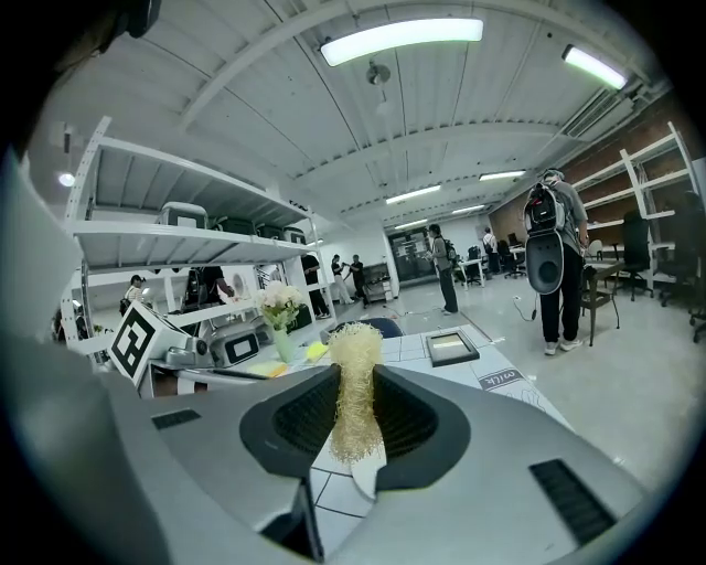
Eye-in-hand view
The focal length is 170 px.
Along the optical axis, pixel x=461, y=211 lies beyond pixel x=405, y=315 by 0.95 m.
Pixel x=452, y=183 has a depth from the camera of 3.47 m.
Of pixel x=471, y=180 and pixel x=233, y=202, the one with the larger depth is pixel x=471, y=180.
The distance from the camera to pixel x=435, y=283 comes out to 4.87 m.
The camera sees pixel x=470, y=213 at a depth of 4.35 m.
